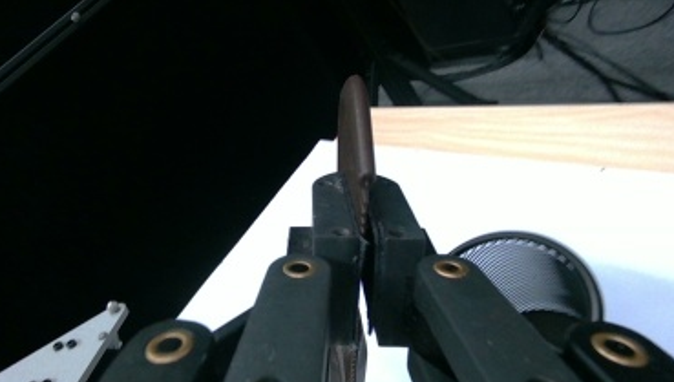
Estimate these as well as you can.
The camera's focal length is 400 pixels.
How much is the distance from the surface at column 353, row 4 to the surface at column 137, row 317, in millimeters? 1237 millimeters
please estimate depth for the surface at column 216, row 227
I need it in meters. 1.296 meters
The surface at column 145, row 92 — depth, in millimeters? 1091 millimeters
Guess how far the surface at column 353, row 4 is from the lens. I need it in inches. 54.2 inches
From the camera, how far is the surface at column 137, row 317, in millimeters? 1163 millimeters
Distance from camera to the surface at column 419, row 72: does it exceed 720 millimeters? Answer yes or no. Yes
